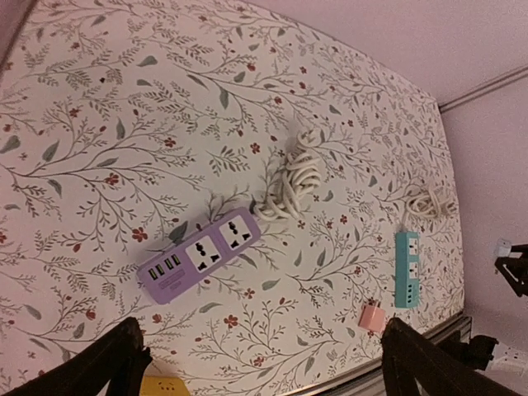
**Of the two ends of the x-interval covering the pink plug near <373, 317> and the purple power strip near <176, 270>, which, left or right, is set by the pink plug near <373, 317>?**
right

**To spot the purple power strip near <176, 270> near the beginning of an edge-to-edge sweep of the photo, should the sweep begin at the right or left edge?**
left

